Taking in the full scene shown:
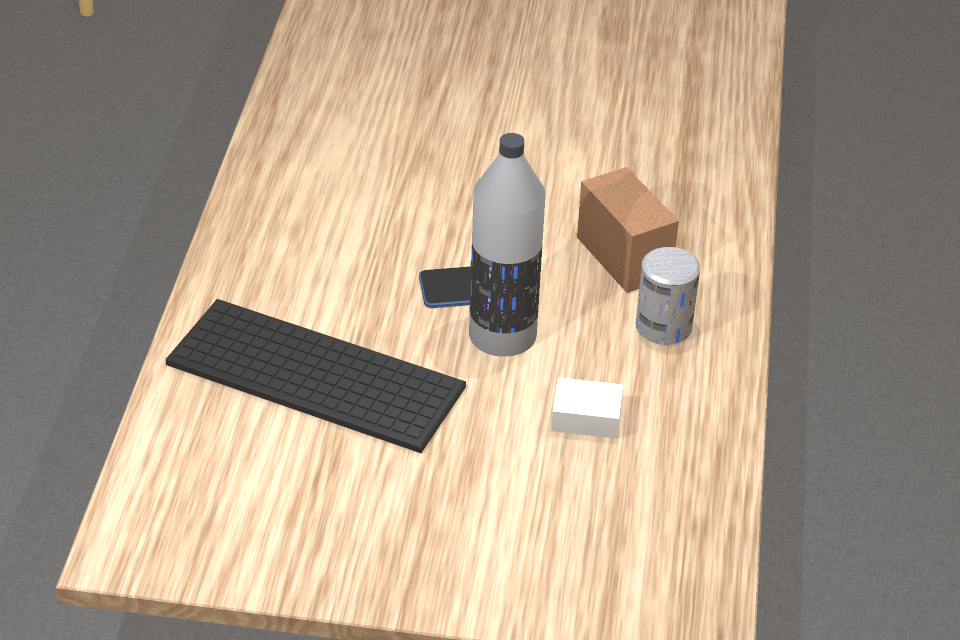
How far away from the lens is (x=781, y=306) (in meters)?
3.605

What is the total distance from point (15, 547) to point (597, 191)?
3.636ft

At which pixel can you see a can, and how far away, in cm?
(667, 295), 255.6 cm

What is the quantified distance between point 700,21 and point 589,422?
0.954 metres

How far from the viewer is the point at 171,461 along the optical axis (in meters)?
2.435

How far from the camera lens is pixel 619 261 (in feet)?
8.795

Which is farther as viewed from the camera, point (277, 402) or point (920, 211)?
point (920, 211)

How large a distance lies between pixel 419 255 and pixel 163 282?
39.16 inches

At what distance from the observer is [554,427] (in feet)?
8.157

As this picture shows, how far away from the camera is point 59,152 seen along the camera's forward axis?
388.3 centimetres

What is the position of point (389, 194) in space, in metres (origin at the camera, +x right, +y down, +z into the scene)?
(-0.127, -0.176, 2.835)

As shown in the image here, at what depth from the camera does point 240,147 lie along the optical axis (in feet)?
9.537

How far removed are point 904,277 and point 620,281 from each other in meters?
1.140

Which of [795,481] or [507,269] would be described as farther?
[795,481]

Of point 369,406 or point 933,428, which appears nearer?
point 369,406

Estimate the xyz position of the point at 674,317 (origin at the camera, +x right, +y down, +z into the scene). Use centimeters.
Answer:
(24.8, -0.3, 258.0)

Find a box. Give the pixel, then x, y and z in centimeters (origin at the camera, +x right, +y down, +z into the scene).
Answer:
(623, 224), at (18.7, -12.5, 264.2)

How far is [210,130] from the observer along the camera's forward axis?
3950 mm

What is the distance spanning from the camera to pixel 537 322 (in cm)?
260.6
